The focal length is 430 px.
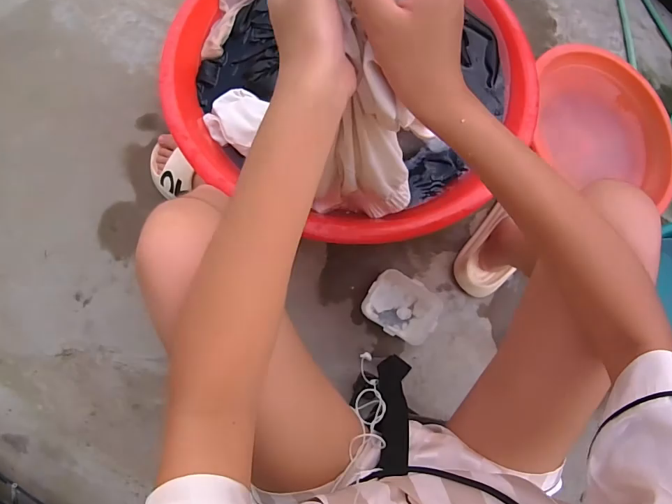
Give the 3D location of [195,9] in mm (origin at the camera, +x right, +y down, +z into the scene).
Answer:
(-228, -412, 609)

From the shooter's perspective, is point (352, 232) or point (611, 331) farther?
point (352, 232)

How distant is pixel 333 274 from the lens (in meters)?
0.75

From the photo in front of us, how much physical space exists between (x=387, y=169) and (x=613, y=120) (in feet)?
1.98

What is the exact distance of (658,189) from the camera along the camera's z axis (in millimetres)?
716

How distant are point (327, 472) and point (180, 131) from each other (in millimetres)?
489

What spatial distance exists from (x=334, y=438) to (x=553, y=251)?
0.28 meters

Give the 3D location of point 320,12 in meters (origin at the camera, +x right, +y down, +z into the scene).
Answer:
(-0.008, -0.139, 0.221)

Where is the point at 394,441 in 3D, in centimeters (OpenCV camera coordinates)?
(6.7, 21.0, 44.4)

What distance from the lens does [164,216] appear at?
0.30m

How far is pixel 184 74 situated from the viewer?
23.82 inches

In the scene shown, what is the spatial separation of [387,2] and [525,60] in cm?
52.1

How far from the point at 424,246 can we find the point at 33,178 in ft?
2.79

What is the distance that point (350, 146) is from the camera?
15.91 inches

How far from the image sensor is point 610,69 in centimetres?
68.9

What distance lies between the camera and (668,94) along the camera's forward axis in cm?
80.6

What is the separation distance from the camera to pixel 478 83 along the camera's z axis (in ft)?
2.07

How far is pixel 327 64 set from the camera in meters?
0.23

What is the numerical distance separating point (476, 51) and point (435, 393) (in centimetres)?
59.7
